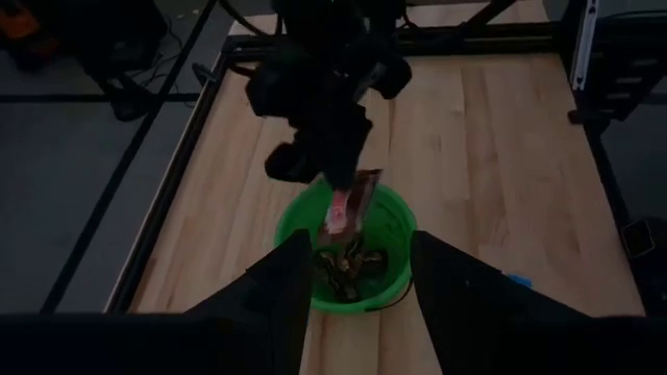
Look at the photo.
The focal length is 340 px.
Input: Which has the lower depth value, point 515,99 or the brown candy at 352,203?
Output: The brown candy at 352,203
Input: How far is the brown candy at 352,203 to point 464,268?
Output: About 0.207 m
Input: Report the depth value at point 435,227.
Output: About 0.523 m
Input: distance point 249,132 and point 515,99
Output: About 0.518 m
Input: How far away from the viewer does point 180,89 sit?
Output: About 2.145 m
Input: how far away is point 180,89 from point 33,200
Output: About 1.019 m
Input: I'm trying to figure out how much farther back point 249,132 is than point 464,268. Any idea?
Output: About 0.601 m
